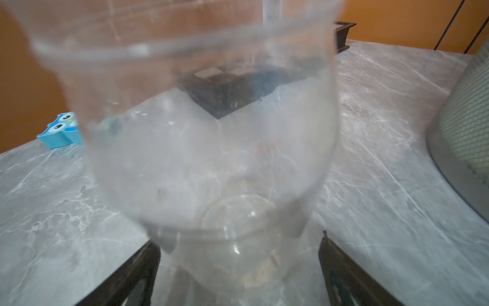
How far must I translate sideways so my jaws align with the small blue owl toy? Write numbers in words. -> Left by eight inches.
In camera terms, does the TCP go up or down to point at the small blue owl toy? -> Up.
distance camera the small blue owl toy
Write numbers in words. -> Eight inches.
